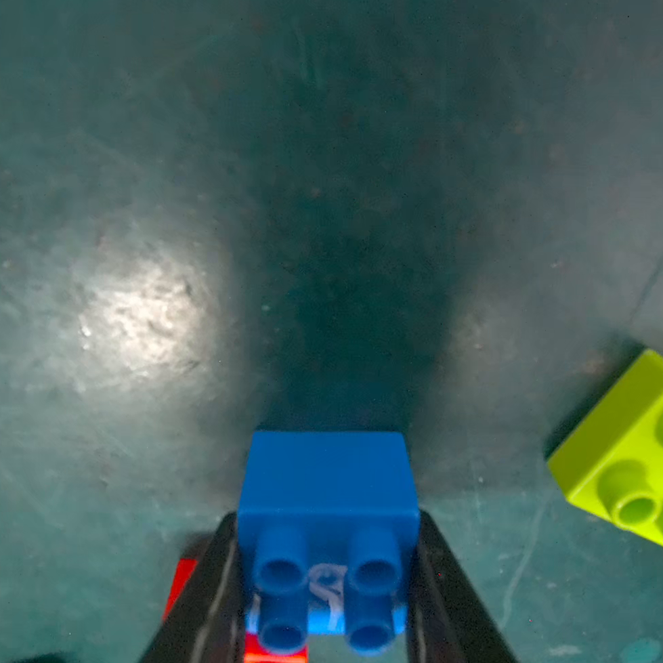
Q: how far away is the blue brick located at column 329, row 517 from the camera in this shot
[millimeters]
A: It's about 76 millimeters away.
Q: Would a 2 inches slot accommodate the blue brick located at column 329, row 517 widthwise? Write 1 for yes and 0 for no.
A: 1
